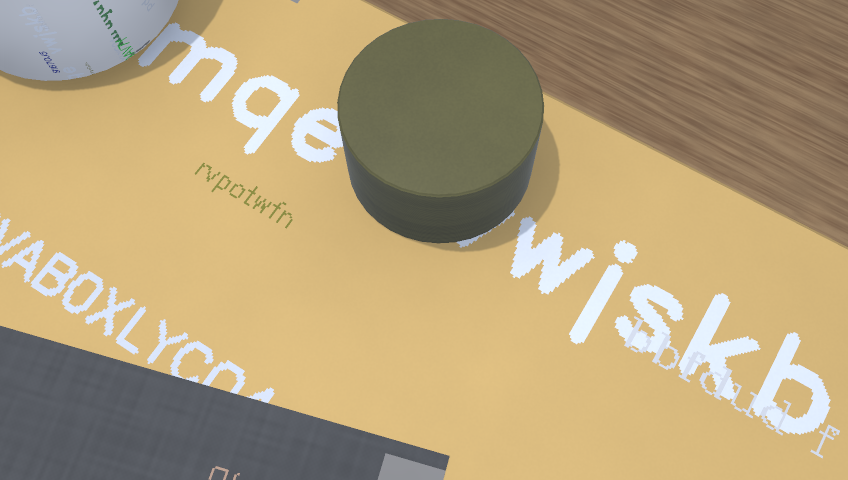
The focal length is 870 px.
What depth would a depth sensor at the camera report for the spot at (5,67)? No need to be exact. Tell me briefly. Looks like 28 cm.
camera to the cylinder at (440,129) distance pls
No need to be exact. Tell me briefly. Around 24 cm.
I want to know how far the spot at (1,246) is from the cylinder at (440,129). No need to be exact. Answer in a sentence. It comes to 14 cm.
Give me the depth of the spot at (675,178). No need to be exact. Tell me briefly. Maybe 27 cm.
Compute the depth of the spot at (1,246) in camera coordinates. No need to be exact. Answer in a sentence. The spot at (1,246) sits about 26 cm away.
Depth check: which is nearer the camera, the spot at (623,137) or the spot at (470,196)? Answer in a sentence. It's the spot at (470,196).
